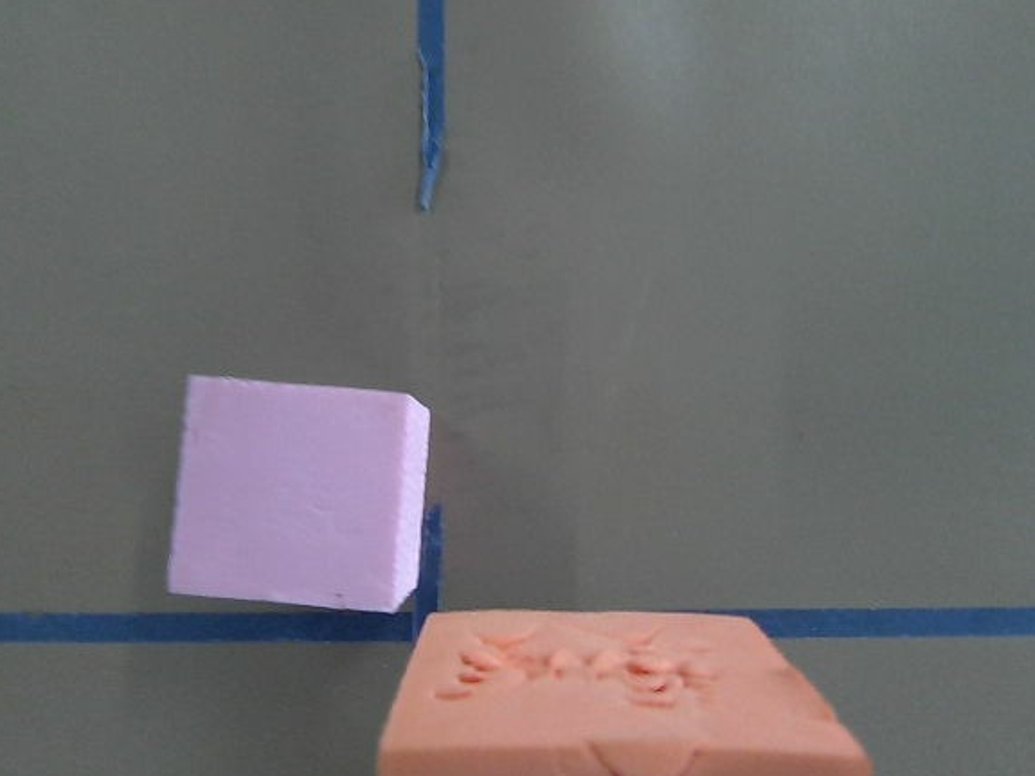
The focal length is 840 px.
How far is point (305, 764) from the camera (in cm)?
27.9
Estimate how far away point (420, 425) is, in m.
0.261
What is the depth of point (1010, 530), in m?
0.298
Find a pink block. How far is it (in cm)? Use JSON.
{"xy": [303, 476], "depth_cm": 23.2}
